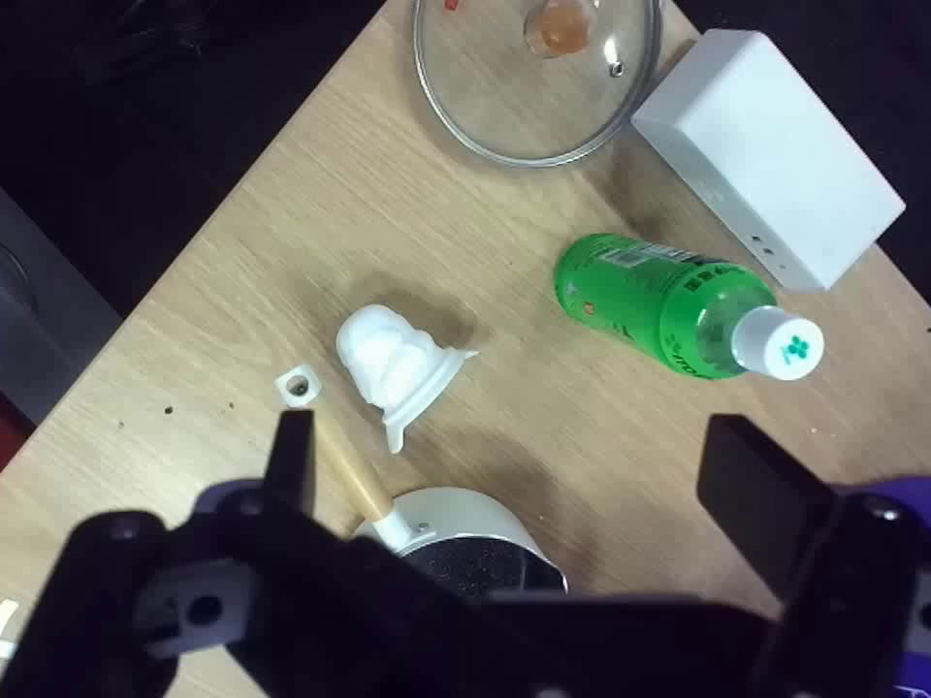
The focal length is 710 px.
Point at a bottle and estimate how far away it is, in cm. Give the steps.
Pixel: (684, 303)
Endpoints: (674, 369), (703, 256)
Span in pixels = sqrt((703 - 674)**2 + (369 - 256)**2) = 117 px
True span ~ 6.3 cm
Depth = focal length * true span / span in pixels = 710 * 6.3 / 117 = 38.2 cm
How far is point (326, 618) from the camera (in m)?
0.090
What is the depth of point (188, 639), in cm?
11.3
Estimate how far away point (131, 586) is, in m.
0.094
